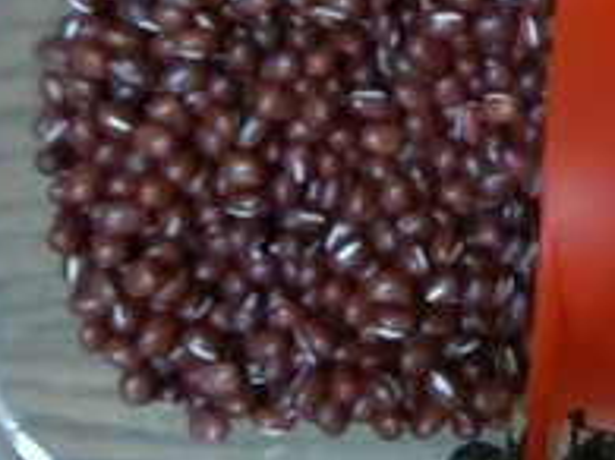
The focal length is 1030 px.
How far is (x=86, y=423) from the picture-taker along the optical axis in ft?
0.631

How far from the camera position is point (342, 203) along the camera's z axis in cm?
18.3

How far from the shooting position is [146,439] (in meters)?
0.193

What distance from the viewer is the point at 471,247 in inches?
6.94

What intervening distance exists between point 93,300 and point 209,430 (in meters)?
0.030

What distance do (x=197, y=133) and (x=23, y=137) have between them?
0.028m

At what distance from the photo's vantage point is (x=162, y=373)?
7.72 inches

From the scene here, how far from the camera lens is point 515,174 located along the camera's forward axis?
171 mm

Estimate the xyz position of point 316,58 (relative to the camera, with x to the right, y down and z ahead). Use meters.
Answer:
(0.002, -0.029, 0.176)

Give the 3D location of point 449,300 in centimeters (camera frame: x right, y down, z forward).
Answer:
(2.5, 1.2, 17.8)

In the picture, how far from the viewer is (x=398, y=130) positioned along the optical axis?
0.582 ft

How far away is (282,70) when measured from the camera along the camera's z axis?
0.178 meters

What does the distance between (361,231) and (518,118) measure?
1.36 inches

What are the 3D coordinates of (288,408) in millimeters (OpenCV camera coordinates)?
(-2, 30, 187)

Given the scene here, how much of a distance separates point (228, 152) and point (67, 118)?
0.088 ft

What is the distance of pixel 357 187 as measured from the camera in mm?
181

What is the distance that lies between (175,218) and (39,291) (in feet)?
0.086
